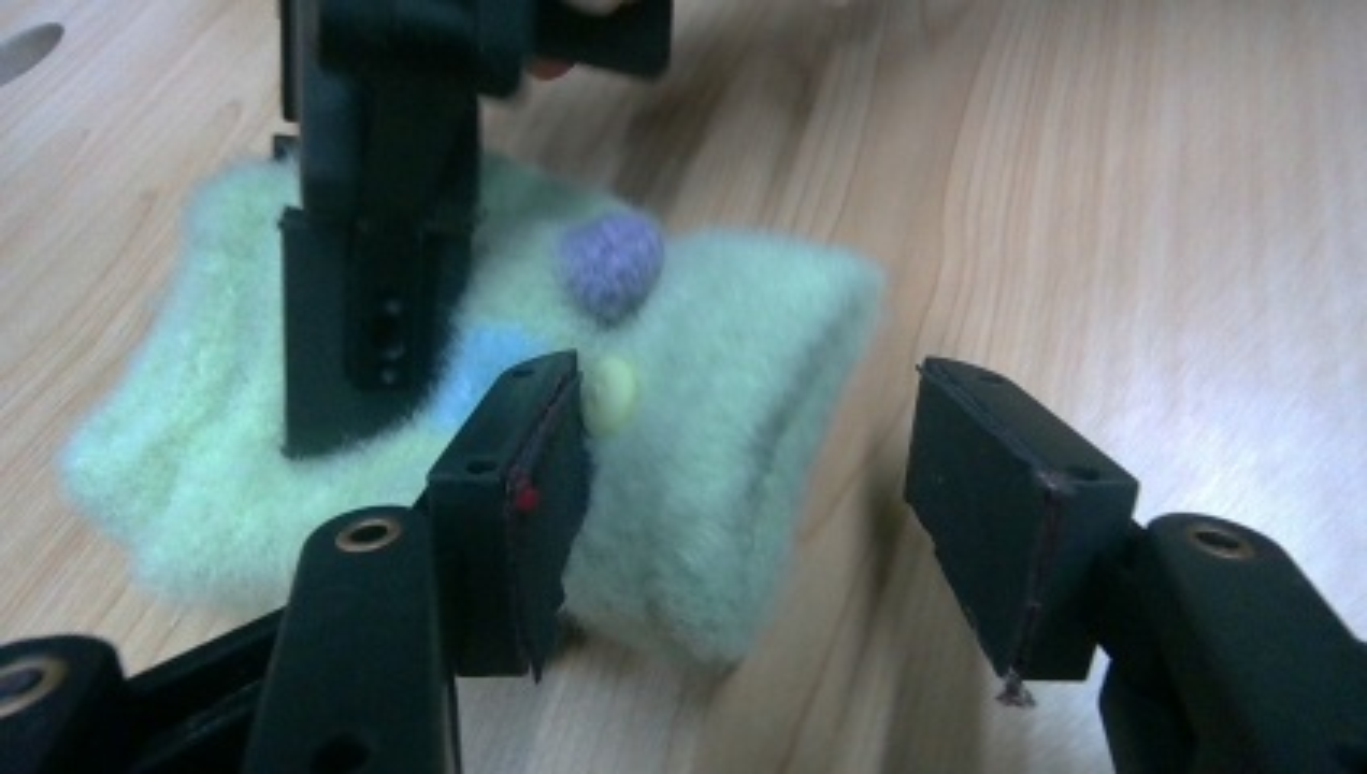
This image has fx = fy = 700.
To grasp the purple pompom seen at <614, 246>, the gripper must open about 1.7 cm.
